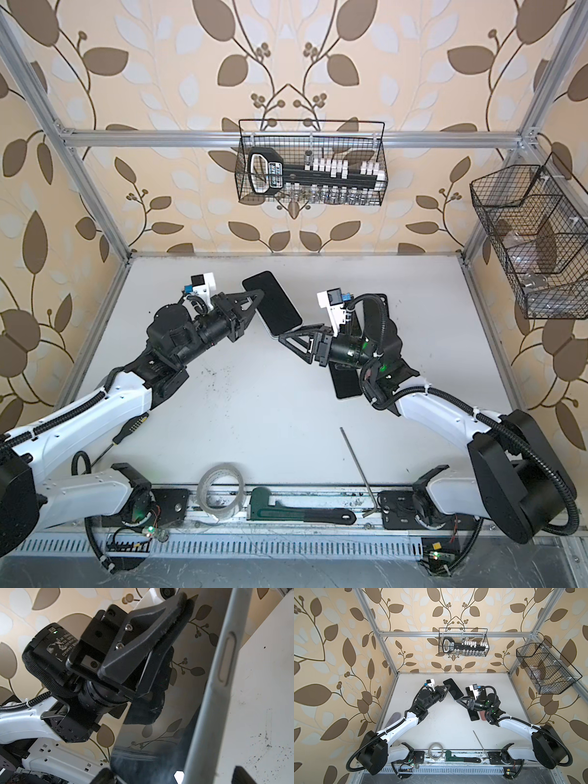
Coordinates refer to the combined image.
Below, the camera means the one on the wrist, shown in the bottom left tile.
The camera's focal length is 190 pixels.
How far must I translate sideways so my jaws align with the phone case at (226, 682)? 2.0 cm to the right.
